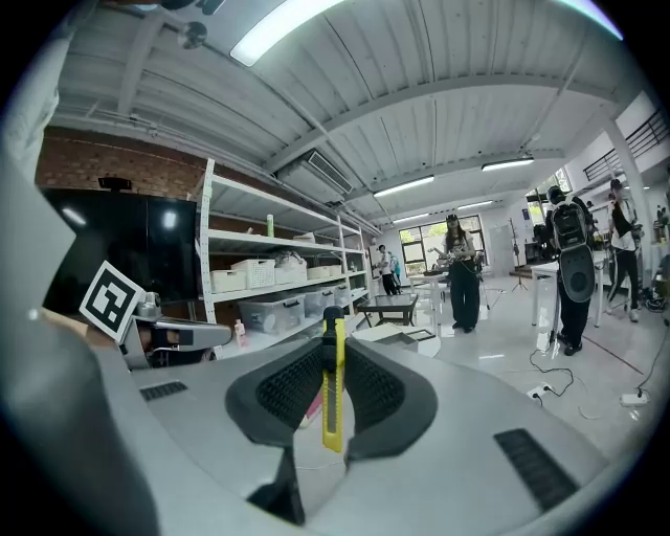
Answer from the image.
If I'm looking through this camera, how far away is point (310, 246), in m? roughly 1.80 m
Is point (428, 329) set back farther from the camera than point (438, 227)? no
Please tell me the depth of point (458, 291) as seen from the camera. (in m) roughly 1.92 m
Report the depth value at point (236, 205). (in m) roughly 1.40 m
is point (285, 185) nearer to camera compared to point (366, 285) yes
What distance is there between point (458, 291) and point (285, 185), in m? roughly 3.08 m
What's the straight distance from point (438, 227) over to point (236, 205), in m? roughly 5.49 m
